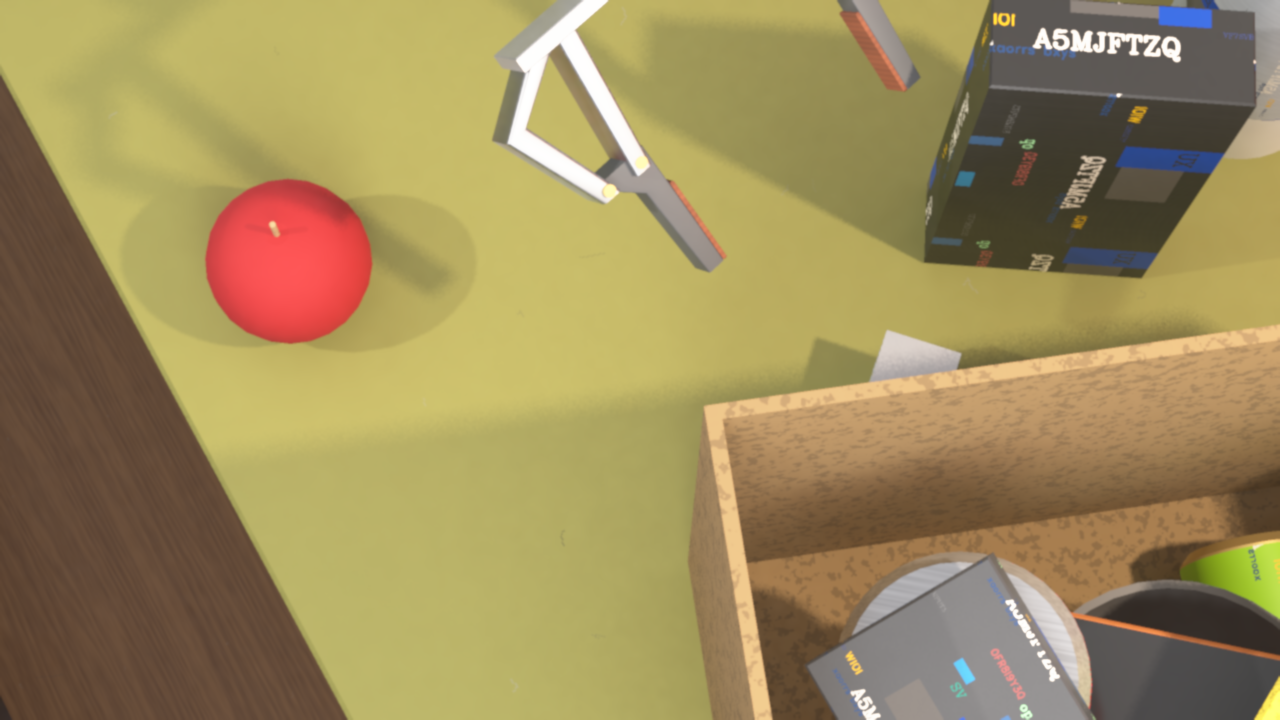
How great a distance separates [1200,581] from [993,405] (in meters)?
0.183

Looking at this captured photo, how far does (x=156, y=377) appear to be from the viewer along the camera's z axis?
5.394ft

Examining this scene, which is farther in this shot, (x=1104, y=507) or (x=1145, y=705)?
(x=1104, y=507)

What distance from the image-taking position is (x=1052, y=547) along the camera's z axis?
2.765 ft

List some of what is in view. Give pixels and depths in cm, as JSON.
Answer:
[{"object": "box", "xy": [1086, 133], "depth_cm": 74.8}]

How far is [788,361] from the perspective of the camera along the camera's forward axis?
87.0 cm

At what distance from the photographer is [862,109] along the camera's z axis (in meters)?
0.905

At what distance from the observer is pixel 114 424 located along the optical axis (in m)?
1.632

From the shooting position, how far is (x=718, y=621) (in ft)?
2.318

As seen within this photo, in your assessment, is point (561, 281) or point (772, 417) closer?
point (772, 417)

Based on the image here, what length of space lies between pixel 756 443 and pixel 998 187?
19.1 centimetres

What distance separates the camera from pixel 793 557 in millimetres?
842

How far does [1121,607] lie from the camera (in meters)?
0.761

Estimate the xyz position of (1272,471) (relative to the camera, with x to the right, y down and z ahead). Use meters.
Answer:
(0.248, 0.044, 0.822)

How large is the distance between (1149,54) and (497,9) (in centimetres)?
31.3

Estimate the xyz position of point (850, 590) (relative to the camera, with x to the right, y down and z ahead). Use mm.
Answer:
(84, 92, 837)

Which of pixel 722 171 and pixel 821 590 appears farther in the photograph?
pixel 722 171

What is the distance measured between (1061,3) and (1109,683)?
0.236 meters
